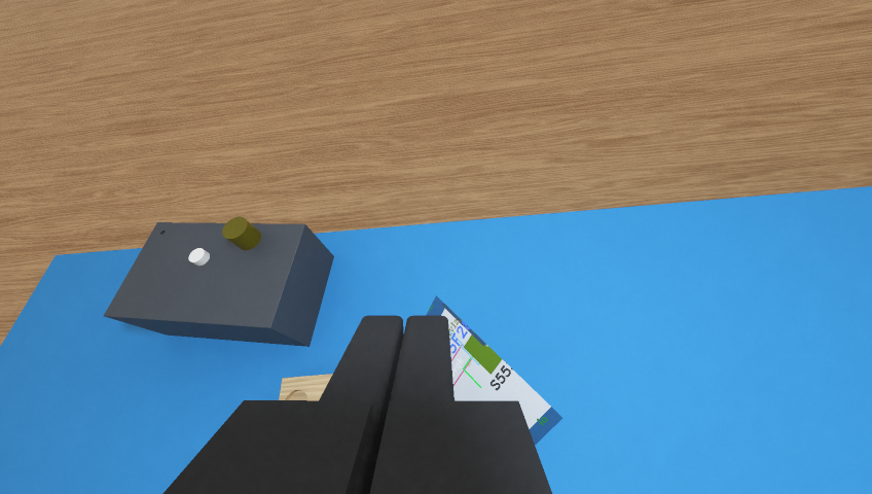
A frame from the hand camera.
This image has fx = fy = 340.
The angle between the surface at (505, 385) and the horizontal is 48 degrees.
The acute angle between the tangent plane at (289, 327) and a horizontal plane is 90 degrees.
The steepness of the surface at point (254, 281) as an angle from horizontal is 0 degrees.
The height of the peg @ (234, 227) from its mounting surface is 23 mm.
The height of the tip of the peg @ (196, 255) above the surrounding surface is 8 mm.
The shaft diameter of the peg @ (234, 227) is 25 mm.
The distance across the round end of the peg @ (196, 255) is 16 mm.
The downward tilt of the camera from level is 60 degrees.
